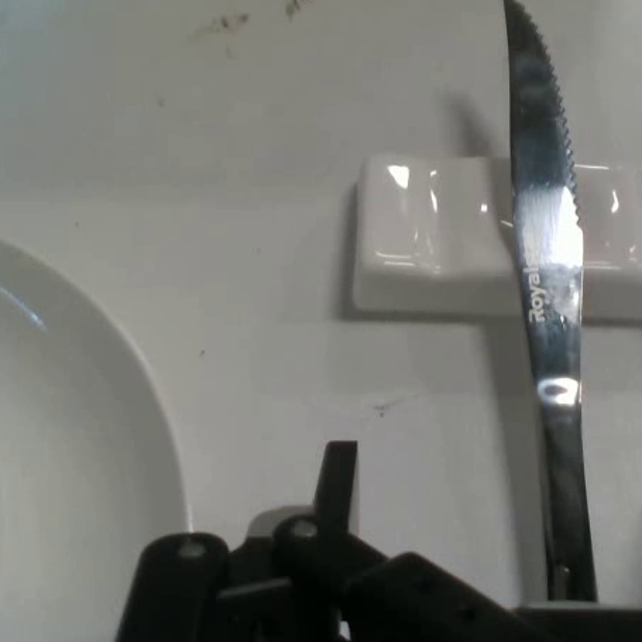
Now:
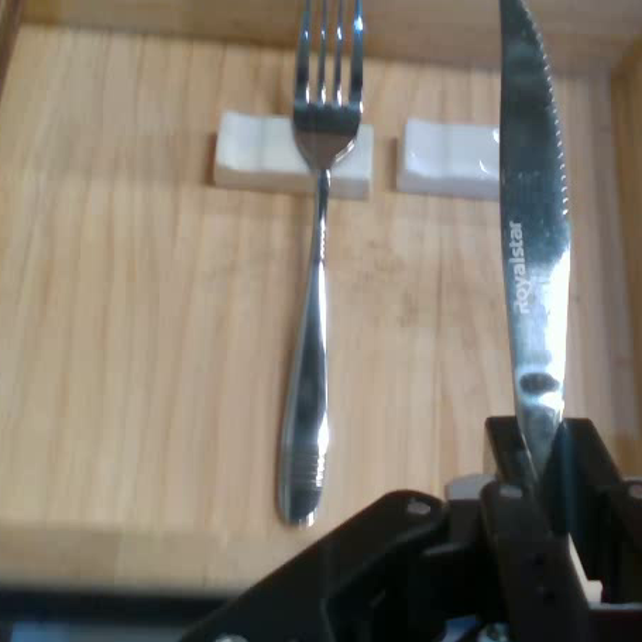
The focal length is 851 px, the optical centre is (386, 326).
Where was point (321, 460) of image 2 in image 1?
out of view
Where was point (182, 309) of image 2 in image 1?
out of view
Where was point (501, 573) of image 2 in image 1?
on the gripper
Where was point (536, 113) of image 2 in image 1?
moved
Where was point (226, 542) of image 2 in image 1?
out of view
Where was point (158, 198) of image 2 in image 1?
out of view
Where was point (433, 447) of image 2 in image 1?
out of view
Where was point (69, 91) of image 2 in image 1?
out of view
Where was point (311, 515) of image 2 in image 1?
out of view
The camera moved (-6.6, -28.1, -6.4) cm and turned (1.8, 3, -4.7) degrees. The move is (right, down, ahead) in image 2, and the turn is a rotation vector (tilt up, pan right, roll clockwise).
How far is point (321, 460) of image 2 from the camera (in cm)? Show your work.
Match in image 1: out of view, so can't triangulate
Estimated depth ≈ 35.8 cm
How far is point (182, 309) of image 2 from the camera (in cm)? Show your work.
Match in image 1: out of view, so can't triangulate
Estimated depth ≈ 38.0 cm
